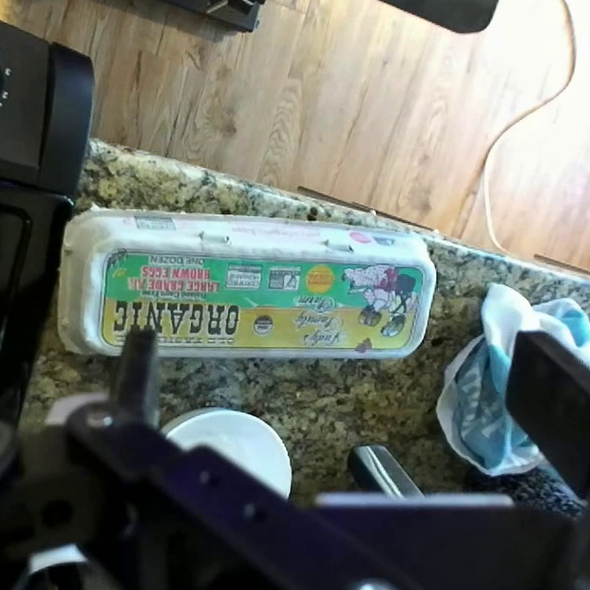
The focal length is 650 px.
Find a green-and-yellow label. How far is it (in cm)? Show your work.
Pixel: (234, 303)
Edges: (259, 348), (264, 261)
Size in the image = sqrt((264 - 259)**2 + (348 - 261)**2) = 87 px
Actual size ~ 6.6 cm
Distance from the camera = focal length * actual size / size in the image = 650 * 6.6 / 87 = 49.3 cm
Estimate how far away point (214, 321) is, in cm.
46.7
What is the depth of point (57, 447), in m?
0.113
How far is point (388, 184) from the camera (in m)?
1.530
